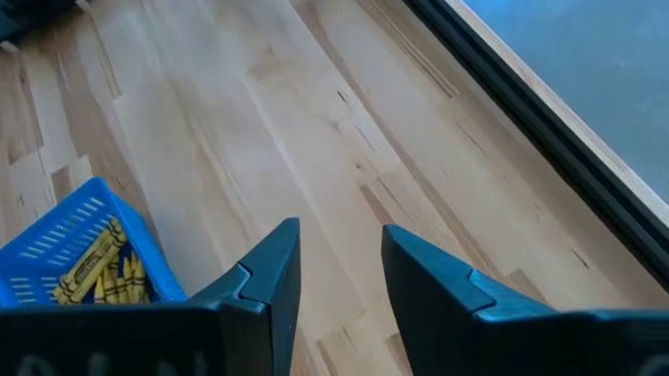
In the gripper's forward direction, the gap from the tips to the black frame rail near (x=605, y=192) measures 14.7 cm.
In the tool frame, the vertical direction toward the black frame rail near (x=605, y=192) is down.
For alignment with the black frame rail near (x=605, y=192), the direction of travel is right.
